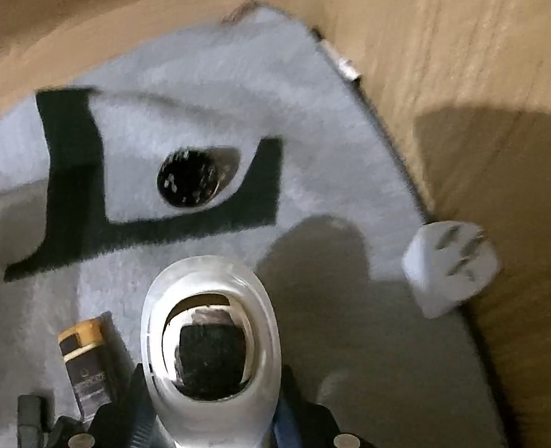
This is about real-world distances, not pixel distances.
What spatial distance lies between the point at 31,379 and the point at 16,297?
49 mm

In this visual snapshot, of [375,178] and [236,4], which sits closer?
[375,178]

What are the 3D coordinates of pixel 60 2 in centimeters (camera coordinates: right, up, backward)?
(-16.3, 19.9, -21.8)

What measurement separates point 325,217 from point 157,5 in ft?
0.784

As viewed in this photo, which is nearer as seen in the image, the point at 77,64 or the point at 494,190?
the point at 494,190

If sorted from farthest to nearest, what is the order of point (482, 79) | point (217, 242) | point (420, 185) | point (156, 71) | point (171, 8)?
point (171, 8), point (156, 71), point (420, 185), point (217, 242), point (482, 79)

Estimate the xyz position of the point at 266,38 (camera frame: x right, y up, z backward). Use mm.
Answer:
(-1, 140, -243)

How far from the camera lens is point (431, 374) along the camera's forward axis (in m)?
0.141

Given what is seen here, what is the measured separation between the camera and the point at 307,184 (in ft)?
0.628

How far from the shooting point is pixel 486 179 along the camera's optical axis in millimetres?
140

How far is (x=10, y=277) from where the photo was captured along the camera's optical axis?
163 mm

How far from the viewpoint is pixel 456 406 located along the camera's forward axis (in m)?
0.132

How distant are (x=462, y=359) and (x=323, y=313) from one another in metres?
0.073

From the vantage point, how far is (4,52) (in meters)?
0.225

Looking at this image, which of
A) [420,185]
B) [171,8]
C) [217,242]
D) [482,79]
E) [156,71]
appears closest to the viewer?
[482,79]

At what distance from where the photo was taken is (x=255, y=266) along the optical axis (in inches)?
6.60

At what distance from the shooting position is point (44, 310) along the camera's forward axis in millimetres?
153

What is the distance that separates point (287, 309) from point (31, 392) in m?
0.135

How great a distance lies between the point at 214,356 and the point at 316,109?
6.73 inches

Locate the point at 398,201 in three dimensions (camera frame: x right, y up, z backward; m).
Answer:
(0.068, 0.014, -0.188)

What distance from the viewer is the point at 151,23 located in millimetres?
271

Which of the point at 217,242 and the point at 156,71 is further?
the point at 156,71
